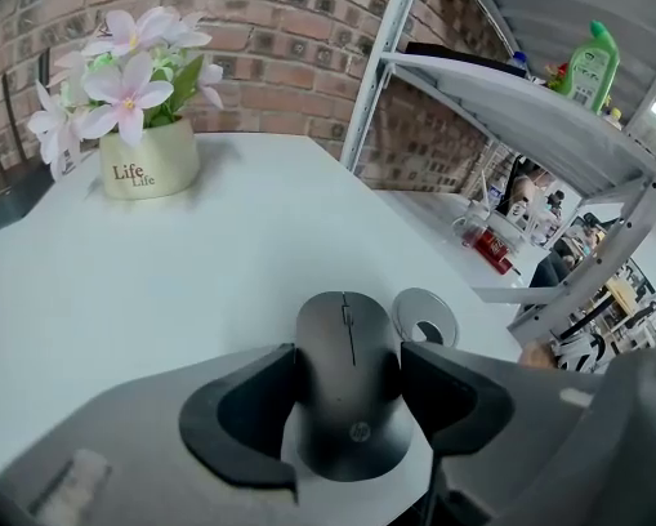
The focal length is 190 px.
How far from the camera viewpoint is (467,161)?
851 millimetres

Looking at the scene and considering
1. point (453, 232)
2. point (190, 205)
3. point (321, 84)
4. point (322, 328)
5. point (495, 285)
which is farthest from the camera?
point (453, 232)

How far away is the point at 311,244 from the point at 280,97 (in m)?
0.427

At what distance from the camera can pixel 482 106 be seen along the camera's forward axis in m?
0.369

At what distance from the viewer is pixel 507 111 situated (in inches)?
11.13

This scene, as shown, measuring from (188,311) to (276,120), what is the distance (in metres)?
0.483

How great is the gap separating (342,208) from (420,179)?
762mm

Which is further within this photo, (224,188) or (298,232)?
(224,188)

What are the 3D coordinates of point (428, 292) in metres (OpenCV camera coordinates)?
(0.097, 0.029, 0.174)

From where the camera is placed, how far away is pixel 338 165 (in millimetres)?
353

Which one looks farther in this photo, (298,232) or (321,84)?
(321,84)

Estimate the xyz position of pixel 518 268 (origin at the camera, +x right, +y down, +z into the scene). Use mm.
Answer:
(724, 36, 548)

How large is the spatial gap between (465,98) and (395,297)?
643 millimetres

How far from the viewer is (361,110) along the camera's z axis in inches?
16.15

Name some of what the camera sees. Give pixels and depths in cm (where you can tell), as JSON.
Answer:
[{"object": "white table", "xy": [121, 299]}, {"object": "dark grey mouse", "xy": [349, 375], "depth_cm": 8.5}]

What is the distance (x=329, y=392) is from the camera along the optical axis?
0.081m

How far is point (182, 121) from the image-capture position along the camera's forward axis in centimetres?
16.4

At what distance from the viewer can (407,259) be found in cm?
20.3
